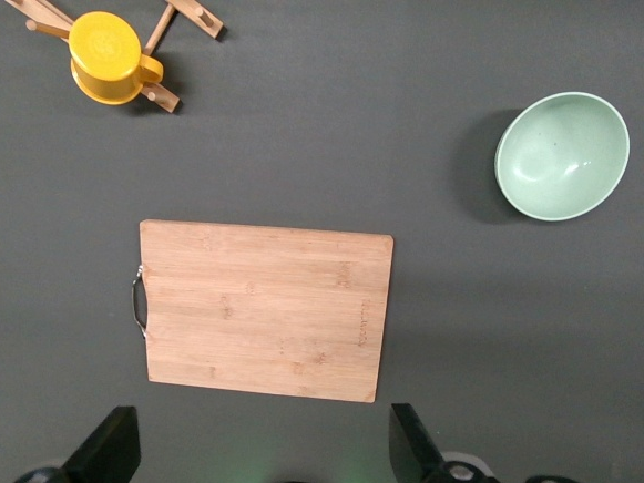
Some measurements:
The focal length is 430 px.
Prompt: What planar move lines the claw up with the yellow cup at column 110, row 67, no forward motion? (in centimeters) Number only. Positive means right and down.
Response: -17.4, -24.3

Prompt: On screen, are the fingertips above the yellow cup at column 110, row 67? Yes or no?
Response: No

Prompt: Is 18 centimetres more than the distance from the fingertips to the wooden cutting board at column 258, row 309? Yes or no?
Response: No

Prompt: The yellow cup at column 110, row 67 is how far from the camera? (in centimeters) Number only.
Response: 42.9

